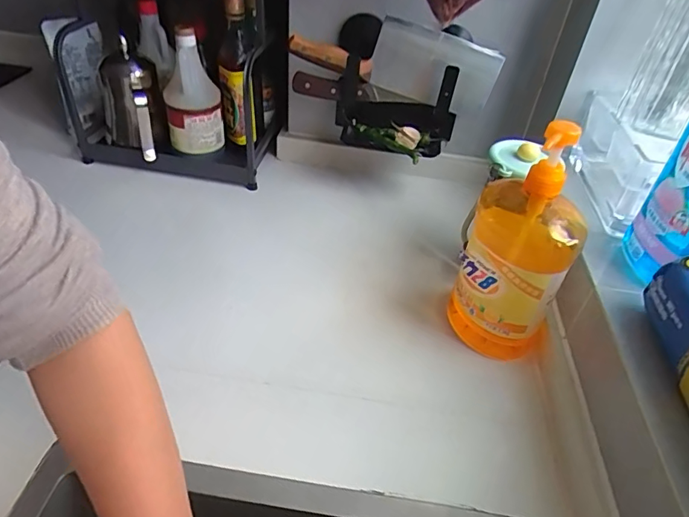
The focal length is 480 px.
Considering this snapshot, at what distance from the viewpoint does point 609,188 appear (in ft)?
2.00

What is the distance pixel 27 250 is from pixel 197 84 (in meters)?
0.51

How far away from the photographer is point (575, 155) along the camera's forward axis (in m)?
0.71

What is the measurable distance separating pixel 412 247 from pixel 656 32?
1.355 ft

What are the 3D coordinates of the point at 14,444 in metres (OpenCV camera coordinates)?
(-0.321, 0.180, 0.464)

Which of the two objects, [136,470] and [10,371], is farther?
[10,371]

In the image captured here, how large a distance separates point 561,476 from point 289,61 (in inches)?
26.34

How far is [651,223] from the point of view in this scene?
1.614 feet

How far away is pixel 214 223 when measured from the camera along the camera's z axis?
81.3 cm

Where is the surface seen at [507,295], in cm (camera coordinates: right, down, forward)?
(17.5, 4.0, 51.3)

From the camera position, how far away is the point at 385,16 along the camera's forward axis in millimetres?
701

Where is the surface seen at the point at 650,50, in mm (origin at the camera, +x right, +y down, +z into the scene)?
(380, -258, 593)

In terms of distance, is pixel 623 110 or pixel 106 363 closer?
pixel 106 363

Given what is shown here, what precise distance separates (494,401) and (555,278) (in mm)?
151

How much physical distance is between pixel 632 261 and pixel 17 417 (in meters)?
0.65

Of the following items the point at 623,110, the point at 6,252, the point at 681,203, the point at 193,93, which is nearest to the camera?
the point at 6,252

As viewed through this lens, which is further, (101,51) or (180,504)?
(101,51)

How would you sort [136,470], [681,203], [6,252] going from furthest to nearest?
1. [681,203]
2. [136,470]
3. [6,252]

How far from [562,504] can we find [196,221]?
0.66 m

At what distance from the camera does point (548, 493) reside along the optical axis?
1.449ft

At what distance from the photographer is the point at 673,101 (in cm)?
55.0

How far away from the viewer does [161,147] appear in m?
0.78

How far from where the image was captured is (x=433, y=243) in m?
0.73
